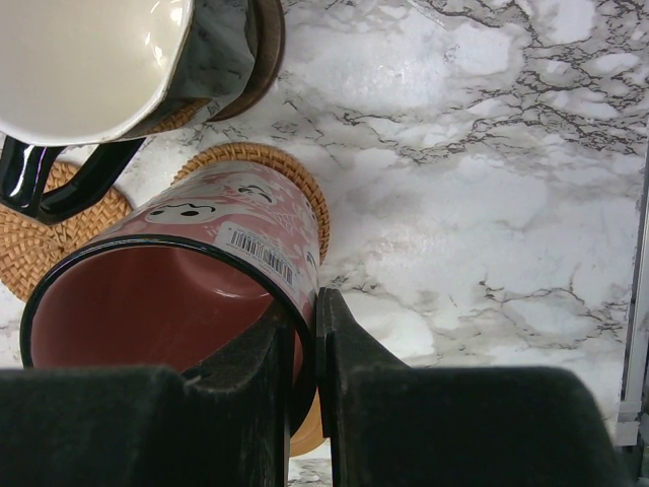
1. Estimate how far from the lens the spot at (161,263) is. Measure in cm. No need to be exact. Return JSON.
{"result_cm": 18}
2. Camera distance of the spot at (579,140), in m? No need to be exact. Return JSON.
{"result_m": 0.21}
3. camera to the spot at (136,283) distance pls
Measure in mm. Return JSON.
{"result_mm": 159}
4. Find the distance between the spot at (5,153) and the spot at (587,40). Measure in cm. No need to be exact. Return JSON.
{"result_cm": 26}
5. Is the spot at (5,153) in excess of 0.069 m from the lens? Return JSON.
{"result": true}
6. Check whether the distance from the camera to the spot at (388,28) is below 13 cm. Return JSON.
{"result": false}
